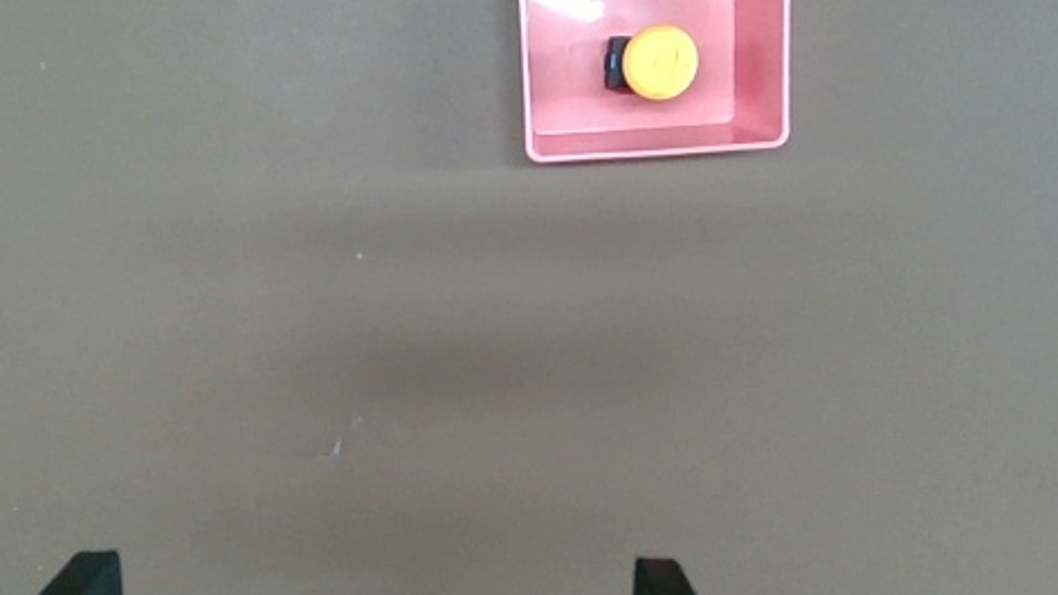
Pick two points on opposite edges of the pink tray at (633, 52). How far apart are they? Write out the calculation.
True span ≈ 15.2 cm
Edges: (523, 59), (786, 44)
Apparent span = √((786 − 523)² + (59 − 44)²) = 263 px
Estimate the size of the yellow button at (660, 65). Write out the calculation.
True span ≈ 3.8 cm
Edges: (660, 25), (660, 99)
Apparent span = 99 − 25 = 74 px
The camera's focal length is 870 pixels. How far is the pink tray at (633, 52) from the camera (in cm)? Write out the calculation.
Distance from the camera = focal length × true span / apparent span = 870 × 15.2 / 263 = 50.3 cm
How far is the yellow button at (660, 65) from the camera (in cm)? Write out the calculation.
Distance from the camera = focal length × true span / apparent span = 870 × 3.8 / 74 = 44.7 cm
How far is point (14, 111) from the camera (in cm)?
54.6
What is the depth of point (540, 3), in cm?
52.9
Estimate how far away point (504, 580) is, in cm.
60.6
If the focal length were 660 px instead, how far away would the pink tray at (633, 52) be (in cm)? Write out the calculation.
Distance from the camera = focal length × true span / apparent span = 660 × 15.2 / 263 = 38.1 cm
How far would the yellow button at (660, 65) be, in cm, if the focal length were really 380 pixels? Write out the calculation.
Distance from the camera = focal length × true span / apparent span = 380 × 3.8 / 74 = 19.5 cm
